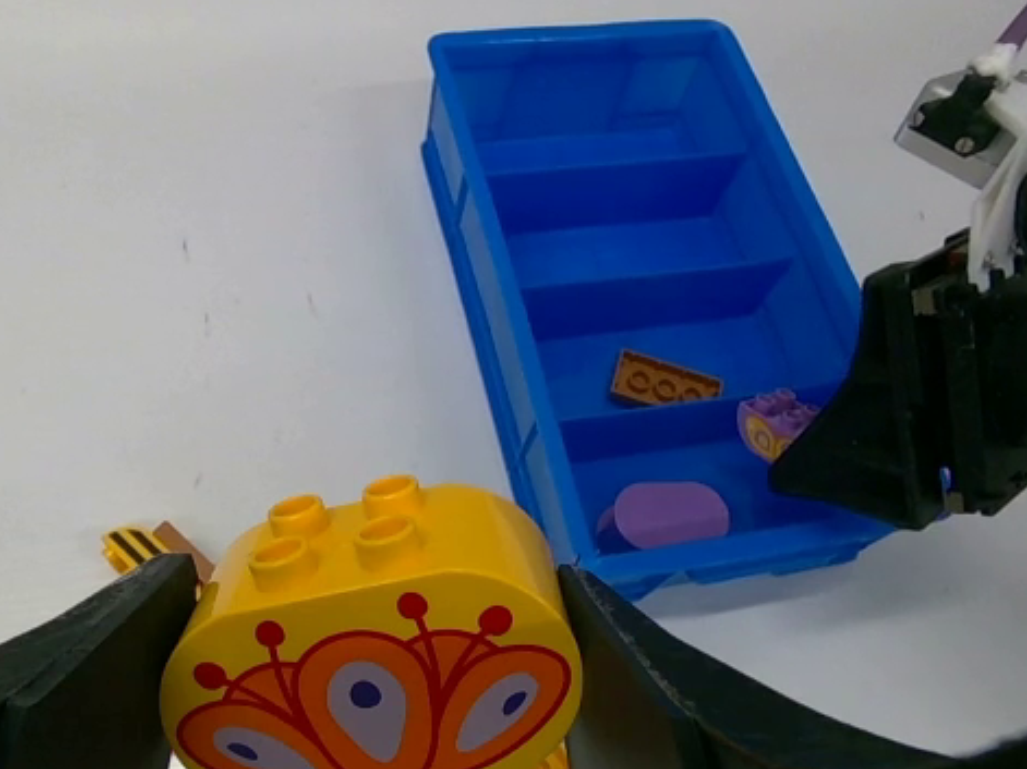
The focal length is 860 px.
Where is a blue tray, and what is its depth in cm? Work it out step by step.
Pixel: (472, 242)
Endpoints: (476, 343), (840, 245)
Apparent size = √((840 - 476)² + (343 - 245)²) = 377 px
Actual size ≈ 20.6 cm
Distance from the camera = focal length × actual size / apparent size = 860 × 20.6 / 377 = 47.0 cm
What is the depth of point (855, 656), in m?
0.46
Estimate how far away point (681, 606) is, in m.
0.47
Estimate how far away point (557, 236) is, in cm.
55.4
